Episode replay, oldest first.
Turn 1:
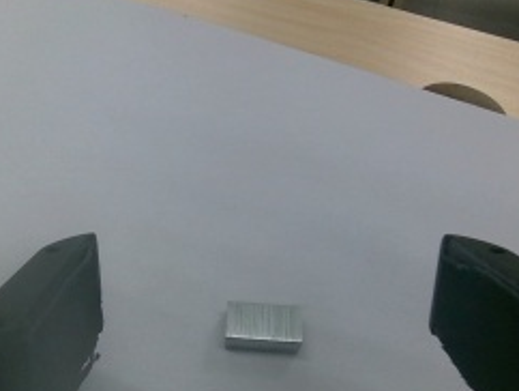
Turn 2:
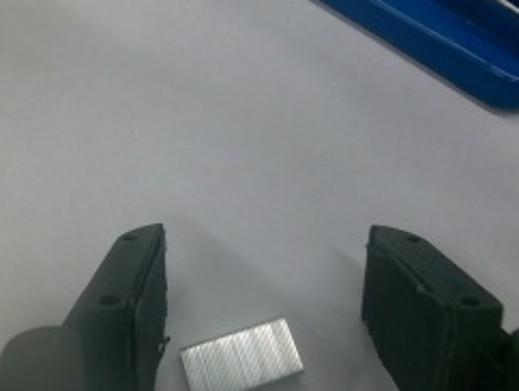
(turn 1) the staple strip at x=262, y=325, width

15 millimetres

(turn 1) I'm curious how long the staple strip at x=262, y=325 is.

24 millimetres

